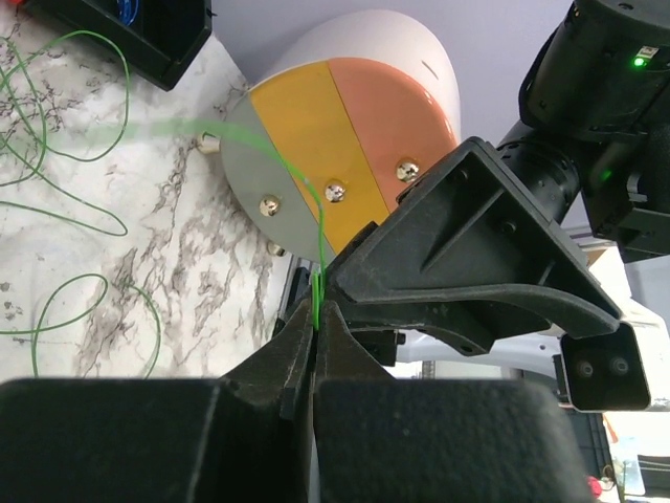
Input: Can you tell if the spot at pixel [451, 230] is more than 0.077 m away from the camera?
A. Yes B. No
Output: A. Yes
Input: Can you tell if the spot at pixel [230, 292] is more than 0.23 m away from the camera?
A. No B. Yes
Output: B. Yes
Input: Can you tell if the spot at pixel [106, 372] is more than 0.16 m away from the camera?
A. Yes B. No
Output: A. Yes
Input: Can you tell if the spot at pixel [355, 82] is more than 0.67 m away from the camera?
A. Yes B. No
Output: B. No
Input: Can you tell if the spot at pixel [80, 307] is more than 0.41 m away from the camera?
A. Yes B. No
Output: B. No
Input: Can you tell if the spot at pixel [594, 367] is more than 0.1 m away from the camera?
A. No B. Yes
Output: B. Yes
